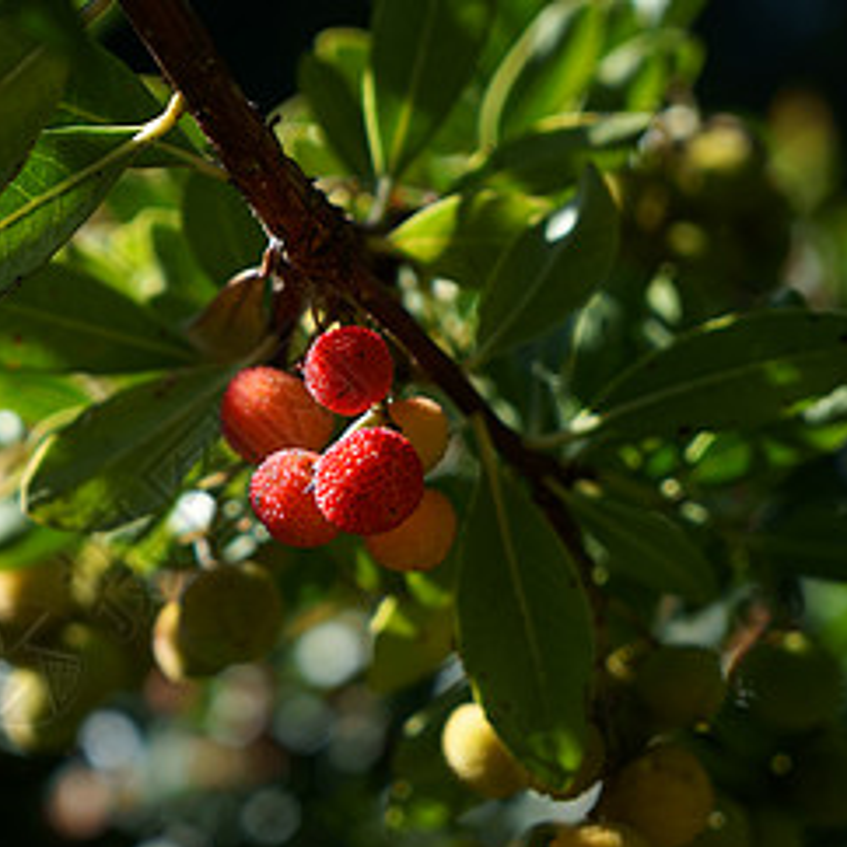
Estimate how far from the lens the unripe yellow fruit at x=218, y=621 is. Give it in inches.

Around 15.8 inches.

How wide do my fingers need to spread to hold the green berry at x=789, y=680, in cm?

Around 1.9 centimeters.

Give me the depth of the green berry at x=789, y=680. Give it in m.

Around 0.415 meters.

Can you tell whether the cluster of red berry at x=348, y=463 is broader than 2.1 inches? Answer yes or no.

No.

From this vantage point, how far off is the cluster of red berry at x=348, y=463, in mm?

Around 325 millimeters.

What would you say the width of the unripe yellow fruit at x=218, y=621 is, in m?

Around 0.016 meters.

